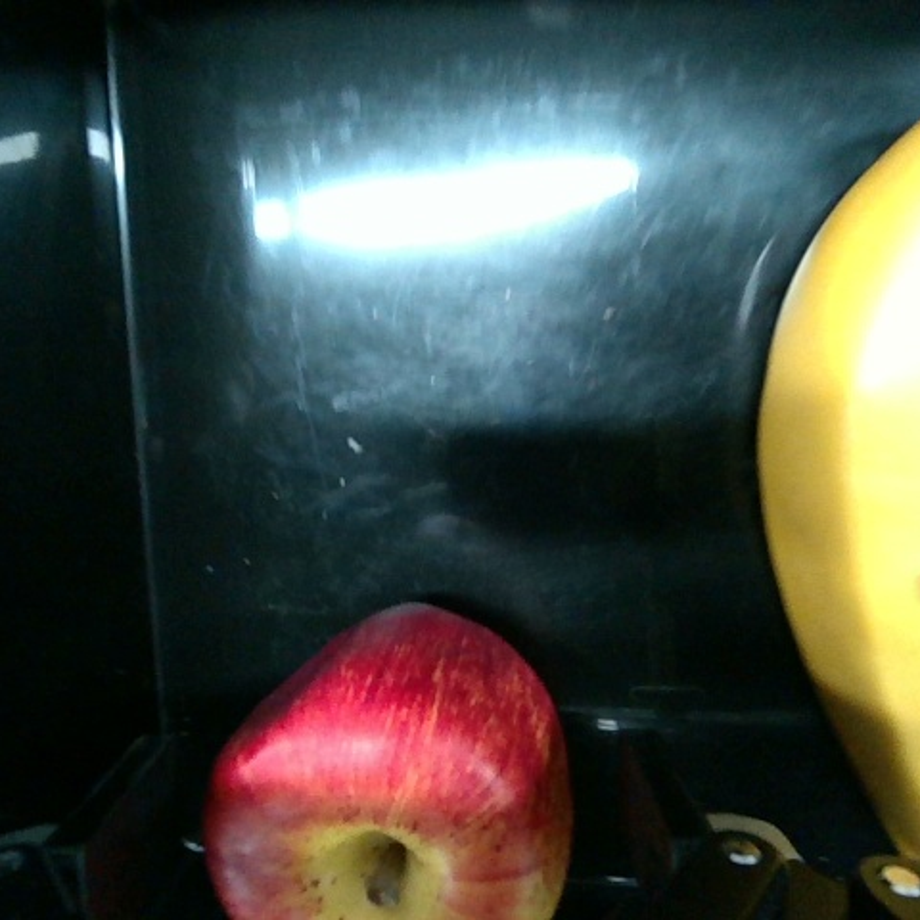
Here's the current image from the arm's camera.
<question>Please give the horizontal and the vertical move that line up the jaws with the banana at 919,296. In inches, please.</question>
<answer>3.5 inches to the right / 3.7 inches up</answer>
